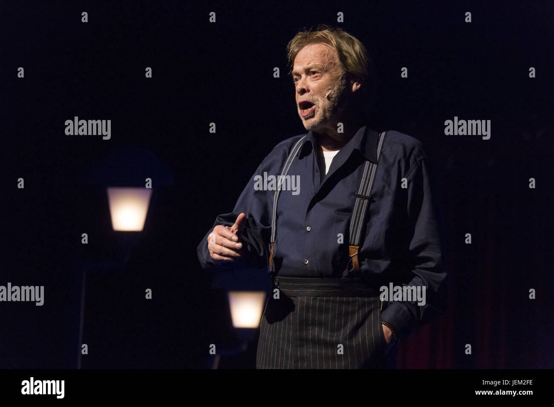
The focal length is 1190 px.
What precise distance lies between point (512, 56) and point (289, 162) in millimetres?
1595

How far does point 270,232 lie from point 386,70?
1578 mm

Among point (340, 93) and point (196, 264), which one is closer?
point (340, 93)

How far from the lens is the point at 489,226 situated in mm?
6691

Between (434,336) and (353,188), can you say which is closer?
(353,188)

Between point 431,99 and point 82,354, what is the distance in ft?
7.22

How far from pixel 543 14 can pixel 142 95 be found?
81.9 inches

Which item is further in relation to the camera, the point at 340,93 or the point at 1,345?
the point at 1,345

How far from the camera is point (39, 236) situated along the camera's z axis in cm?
621

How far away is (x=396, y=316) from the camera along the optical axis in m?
4.39

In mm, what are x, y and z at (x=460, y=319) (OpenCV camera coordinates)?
(1044, 661, 6793)

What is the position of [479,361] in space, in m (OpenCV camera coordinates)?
(1.13, 0.88, 6.68)

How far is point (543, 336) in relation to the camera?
6.45m

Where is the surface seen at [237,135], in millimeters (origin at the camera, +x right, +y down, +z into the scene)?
(-213, -367, 6453)

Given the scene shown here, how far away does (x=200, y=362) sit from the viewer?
6586mm

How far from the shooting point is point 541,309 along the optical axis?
6488mm

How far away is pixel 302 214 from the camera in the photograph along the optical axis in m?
4.64

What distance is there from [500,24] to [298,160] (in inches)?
60.6

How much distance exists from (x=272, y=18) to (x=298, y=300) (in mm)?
1949

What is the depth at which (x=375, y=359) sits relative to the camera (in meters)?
4.41

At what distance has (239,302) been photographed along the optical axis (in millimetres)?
6090
